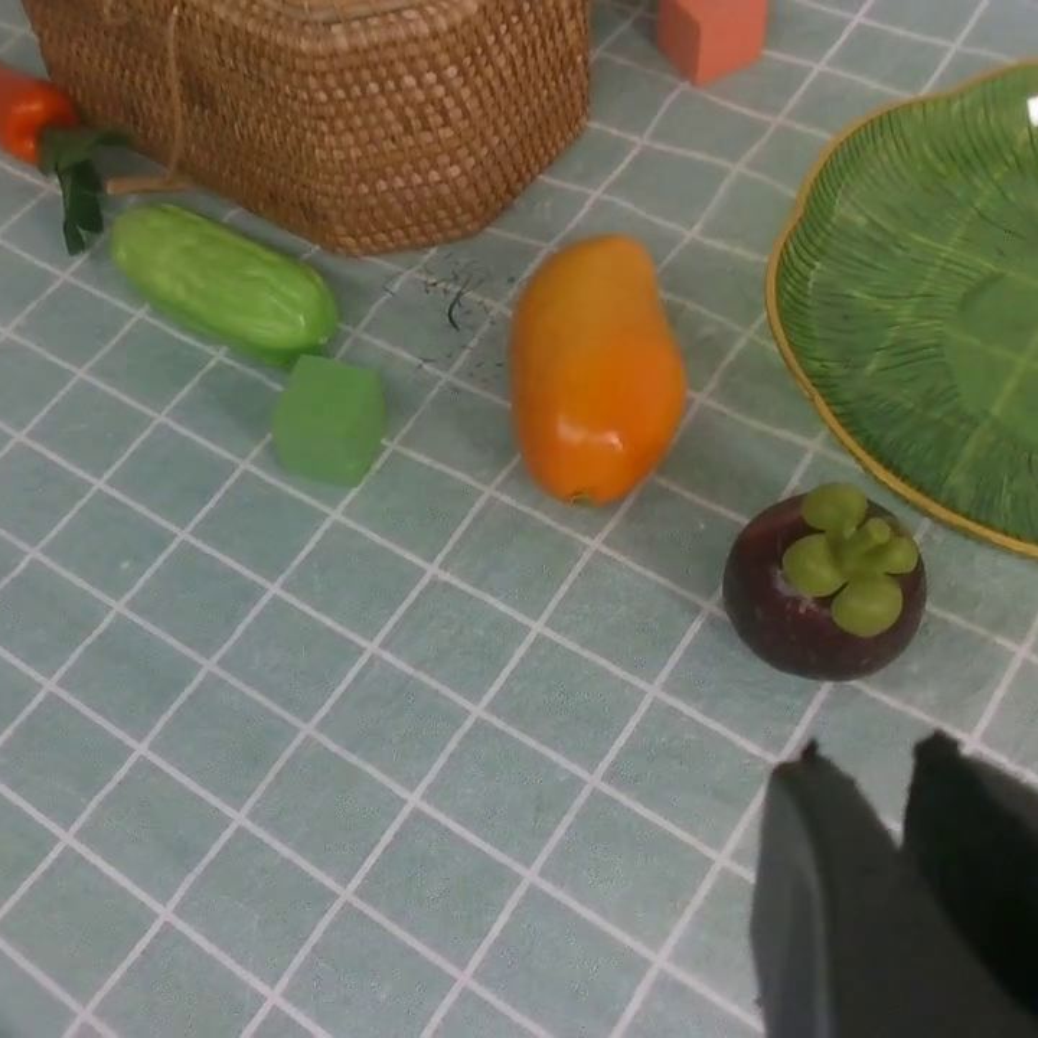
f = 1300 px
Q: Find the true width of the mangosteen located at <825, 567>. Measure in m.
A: about 0.064 meters
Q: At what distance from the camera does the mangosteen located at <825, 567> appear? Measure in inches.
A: about 16.3 inches
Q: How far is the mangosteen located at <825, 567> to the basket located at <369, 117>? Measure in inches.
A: about 9.7 inches
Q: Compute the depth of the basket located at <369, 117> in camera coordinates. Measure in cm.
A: about 51.4 centimeters
